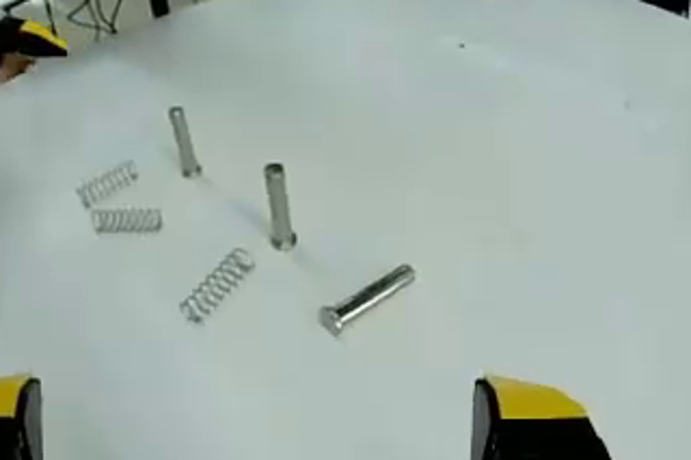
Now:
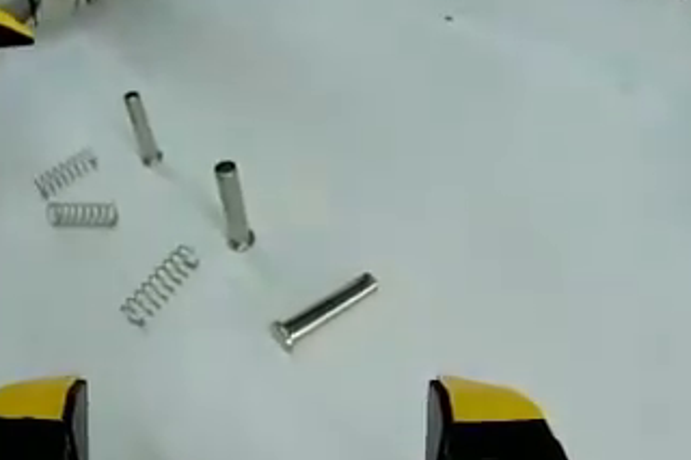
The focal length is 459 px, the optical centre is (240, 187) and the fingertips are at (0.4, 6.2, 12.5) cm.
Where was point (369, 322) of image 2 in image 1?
[411, 309]
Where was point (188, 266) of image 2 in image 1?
[242, 268]
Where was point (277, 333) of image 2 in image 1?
[326, 318]
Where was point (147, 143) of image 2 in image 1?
[188, 156]
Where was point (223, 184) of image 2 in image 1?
[271, 185]
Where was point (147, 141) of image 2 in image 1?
[188, 154]
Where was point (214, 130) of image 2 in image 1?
[252, 145]
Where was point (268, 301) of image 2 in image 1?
[315, 290]
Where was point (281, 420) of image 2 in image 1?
[334, 398]
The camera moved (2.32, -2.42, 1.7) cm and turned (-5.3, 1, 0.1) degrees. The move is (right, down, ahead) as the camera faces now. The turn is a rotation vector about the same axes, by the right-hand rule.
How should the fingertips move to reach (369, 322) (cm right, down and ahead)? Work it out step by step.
In image 1: (411, 309)
Lens distortion: noticeable, but triangulation still works here
Without the rotation = (411, 309) rotated by (5.3, -1, -0.1) degrees = (399, 264)
Parallax in y = 264 - 322 = -58 px
Pixels from centre = 264 - 187 = 77 px
Depth = (focal length * move down - pixels from centre * move ahead) / parallax = (459 * (-2.42) - 77 * 1.7) / (-58) = (-1110.78 - 130.9) / (-58) = -1241.68 / (-58) = 21.4 cm
Right of the camera ~ 6.4 cm
Down from the camera ~ 6.7 cm
From the fingertips = (right, down, depth) - fingertips = (6.4, 6.7, 21.4) - (0.4, 6.2, 12.5) = (6.0, 0.5, 8.9) cm
If I closed now, would that point be between the fingertips? no
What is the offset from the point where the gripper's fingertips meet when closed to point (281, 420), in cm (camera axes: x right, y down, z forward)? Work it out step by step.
In image 1: (334, 398)
Lens distortion: noticeable, but triangulation still works here
Without the rotation = (334, 398) rotated by (5.3, -1, -0.1) degrees = (323, 348)
Parallax in y = 348 - 420 = -72 px
Pixels from centre = 348 - 187 = 161 px
Depth = (focal length * move down - pixels from centre * move ahead) / parallax = (459 * (-2.42) - 161 * 1.7) / (-72) = (-1110.78 - 273.7) / (-72) = -1384.48 / (-72) = 19.2 cm
Right of the camera ~ 1.9 cm
Down from the camera ~ 10.8 cm
From the fingertips = (right, down, depth) - fingertips = (1.9, 10.8, 19.2) - (0.4, 6.2, 12.5) = (1.5, 4.6, 6.7) cm
If I closed now, would that point be between the fingertips? no
